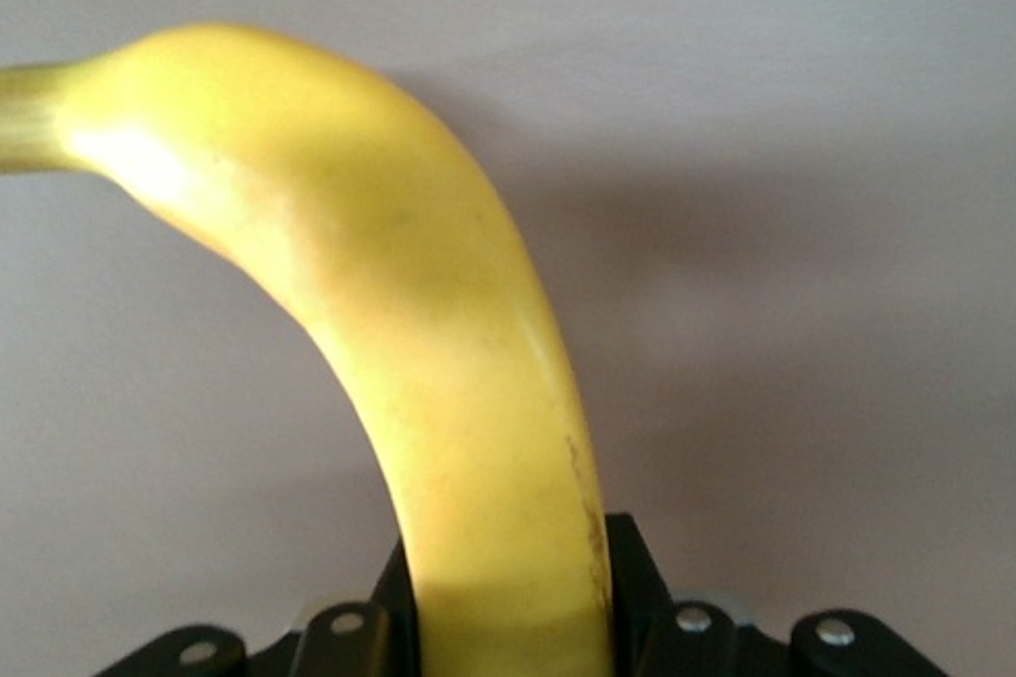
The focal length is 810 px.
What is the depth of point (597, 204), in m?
0.181
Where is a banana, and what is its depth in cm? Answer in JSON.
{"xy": [260, 140], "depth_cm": 10.4}
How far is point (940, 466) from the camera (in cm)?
18.4
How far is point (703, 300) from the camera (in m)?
0.182
